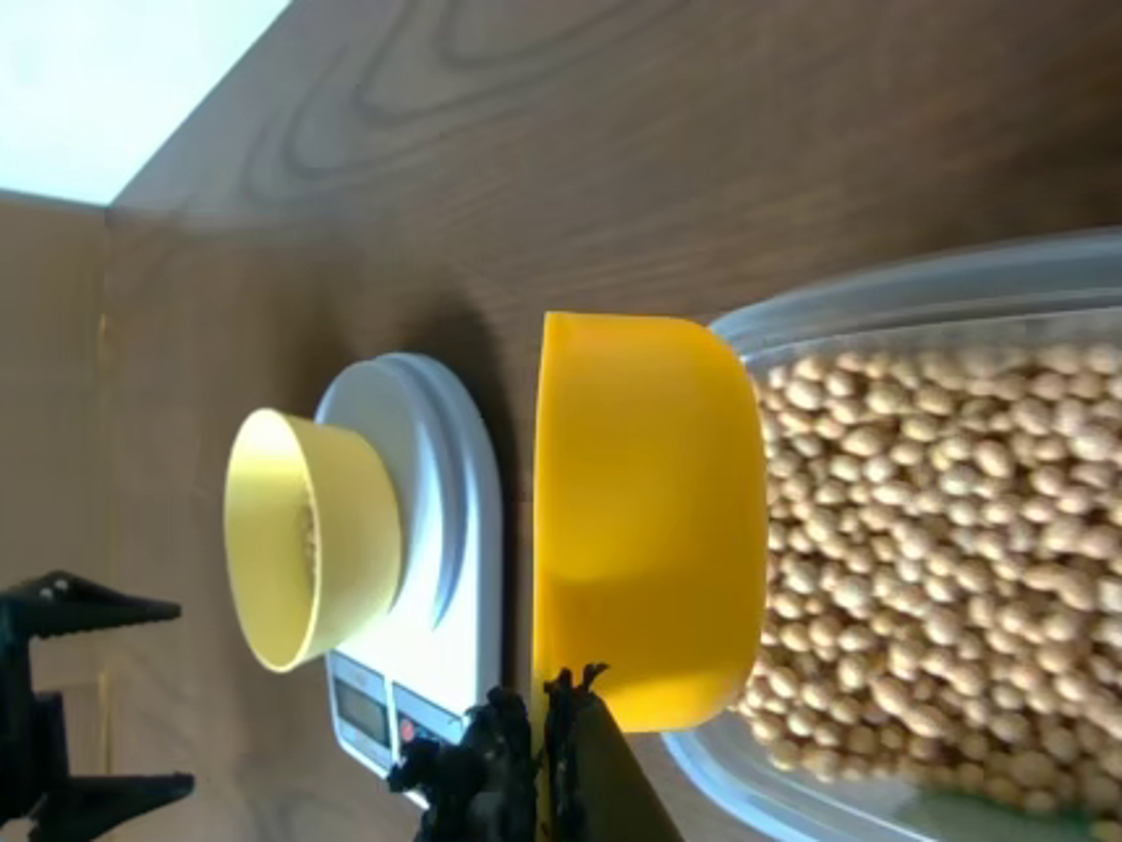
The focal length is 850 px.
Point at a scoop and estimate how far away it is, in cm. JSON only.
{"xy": [647, 427], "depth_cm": 11.6}
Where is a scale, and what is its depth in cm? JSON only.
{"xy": [414, 668], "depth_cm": 40.6}
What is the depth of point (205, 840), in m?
0.755
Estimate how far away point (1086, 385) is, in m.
0.159
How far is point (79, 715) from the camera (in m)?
1.072
